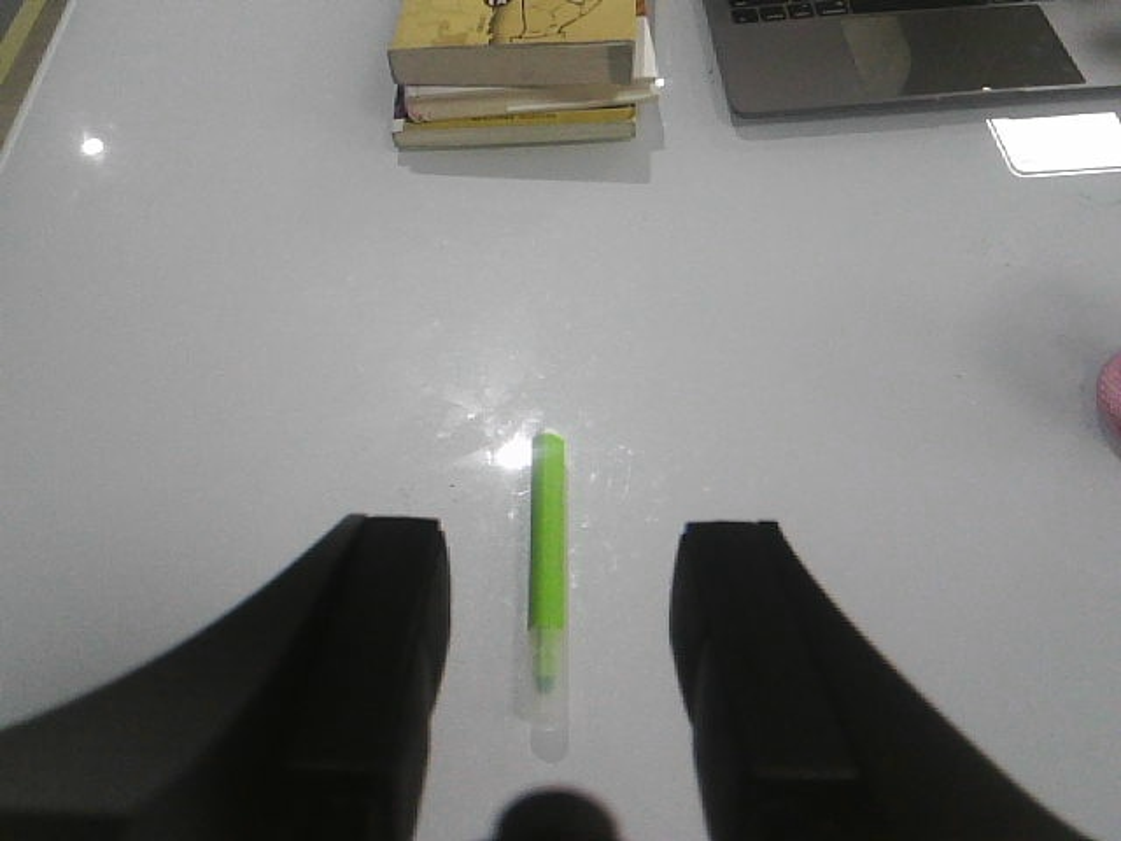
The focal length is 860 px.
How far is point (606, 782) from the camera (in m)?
0.335
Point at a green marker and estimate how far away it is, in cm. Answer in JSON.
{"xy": [547, 486], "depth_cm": 39.5}
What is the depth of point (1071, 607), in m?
0.366
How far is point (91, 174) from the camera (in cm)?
55.1
